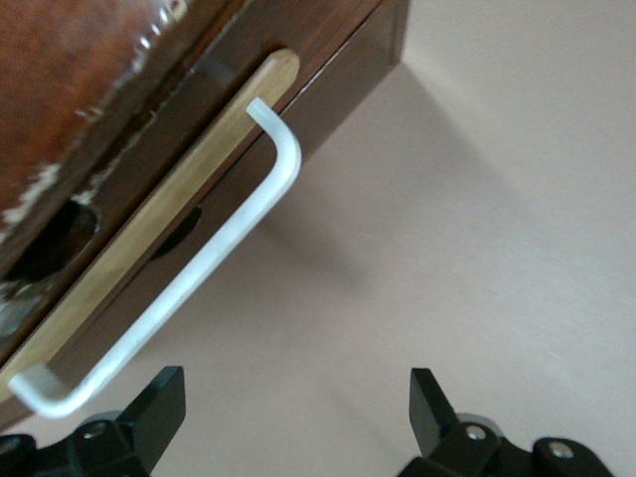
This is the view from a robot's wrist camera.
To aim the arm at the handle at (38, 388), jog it 11.3 cm left and 0.1 cm down.
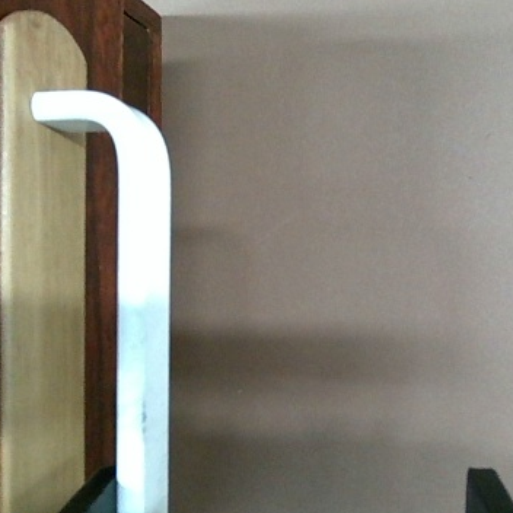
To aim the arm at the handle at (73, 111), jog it 5.2 cm left and 10.6 cm up.
